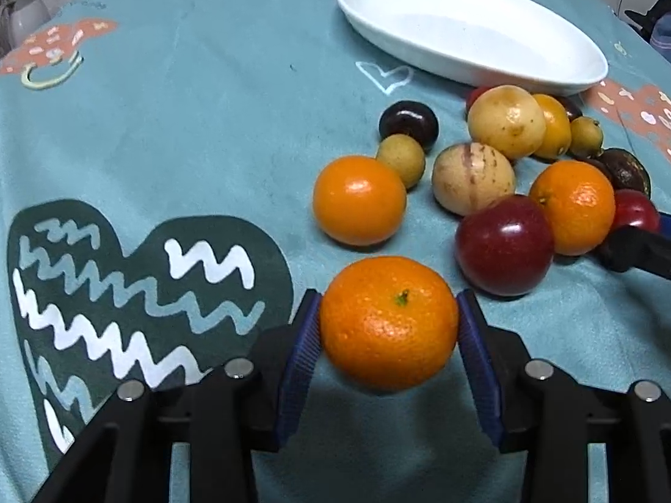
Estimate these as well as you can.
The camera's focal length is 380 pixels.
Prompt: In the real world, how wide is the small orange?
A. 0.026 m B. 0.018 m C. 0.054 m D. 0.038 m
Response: D. 0.038 m

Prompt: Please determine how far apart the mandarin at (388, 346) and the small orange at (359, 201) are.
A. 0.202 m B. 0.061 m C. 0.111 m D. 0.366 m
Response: B. 0.061 m

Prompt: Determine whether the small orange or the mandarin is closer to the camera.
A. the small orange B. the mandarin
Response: B. the mandarin

